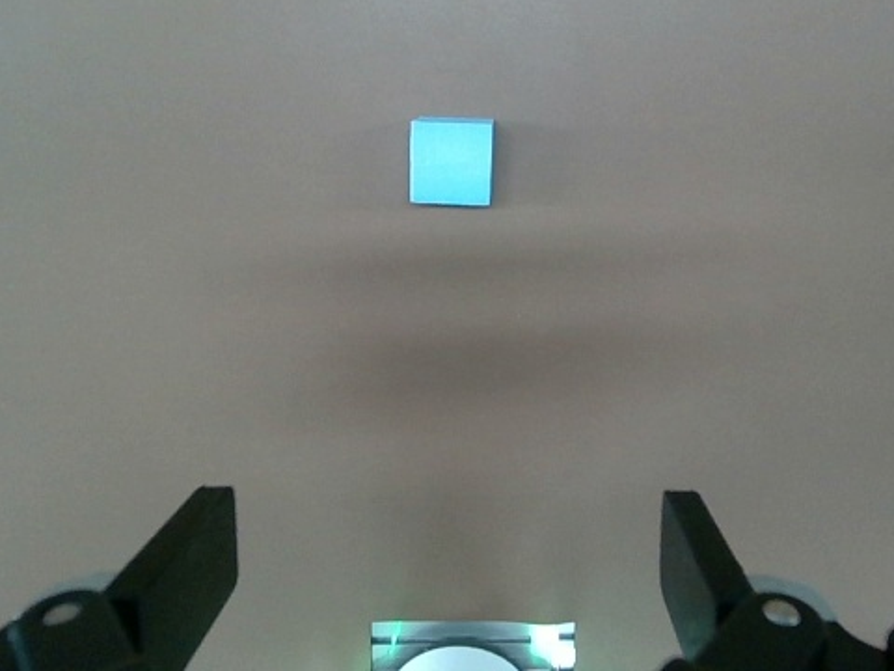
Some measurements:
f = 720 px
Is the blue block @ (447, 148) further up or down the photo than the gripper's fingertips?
Up.

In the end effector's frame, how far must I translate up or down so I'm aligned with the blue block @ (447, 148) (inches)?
Up by 3.6 inches.

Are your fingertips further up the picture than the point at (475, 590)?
Yes.

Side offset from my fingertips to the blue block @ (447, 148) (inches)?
Left by 1.1 inches.

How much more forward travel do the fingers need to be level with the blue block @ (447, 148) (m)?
0.378 metres.

